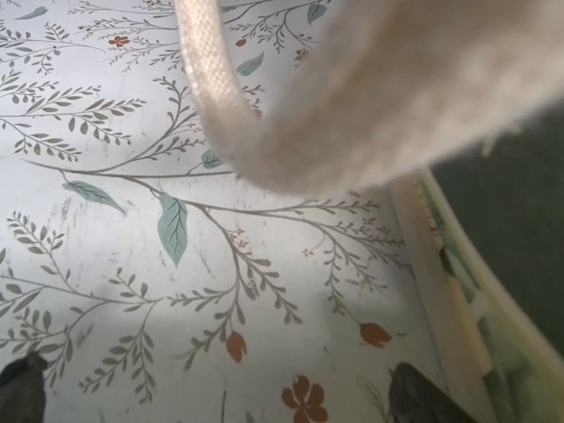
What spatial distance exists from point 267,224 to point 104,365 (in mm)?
93

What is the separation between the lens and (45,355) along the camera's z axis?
0.128 meters

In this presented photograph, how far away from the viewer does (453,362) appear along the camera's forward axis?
0.154 m

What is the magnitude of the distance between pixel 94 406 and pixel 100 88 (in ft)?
0.594

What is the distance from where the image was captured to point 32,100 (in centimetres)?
20.1

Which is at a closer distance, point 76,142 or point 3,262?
point 3,262

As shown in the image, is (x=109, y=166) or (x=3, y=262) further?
(x=109, y=166)

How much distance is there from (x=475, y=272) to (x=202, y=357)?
98 millimetres

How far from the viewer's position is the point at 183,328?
0.144 m

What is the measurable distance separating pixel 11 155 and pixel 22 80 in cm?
6.9

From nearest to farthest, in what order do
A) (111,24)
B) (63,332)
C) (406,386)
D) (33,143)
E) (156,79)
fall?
(406,386) < (63,332) < (33,143) < (156,79) < (111,24)

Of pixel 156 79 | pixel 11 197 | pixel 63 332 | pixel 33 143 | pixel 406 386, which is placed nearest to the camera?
pixel 406 386

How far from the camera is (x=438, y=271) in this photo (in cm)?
17.6

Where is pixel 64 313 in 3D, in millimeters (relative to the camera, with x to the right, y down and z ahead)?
(-93, 41, 138)

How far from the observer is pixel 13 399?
2.85 inches

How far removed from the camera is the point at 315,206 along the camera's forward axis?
187mm

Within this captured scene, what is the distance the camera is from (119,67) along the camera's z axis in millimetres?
229

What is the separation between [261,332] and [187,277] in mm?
39

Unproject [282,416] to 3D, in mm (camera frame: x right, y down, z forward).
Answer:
(-1, 69, 134)

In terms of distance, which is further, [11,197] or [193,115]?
[193,115]

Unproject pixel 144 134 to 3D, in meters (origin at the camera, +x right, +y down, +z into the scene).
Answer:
(-0.084, -0.044, 0.198)

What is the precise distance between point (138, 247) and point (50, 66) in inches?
6.44

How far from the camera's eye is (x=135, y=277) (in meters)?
0.151
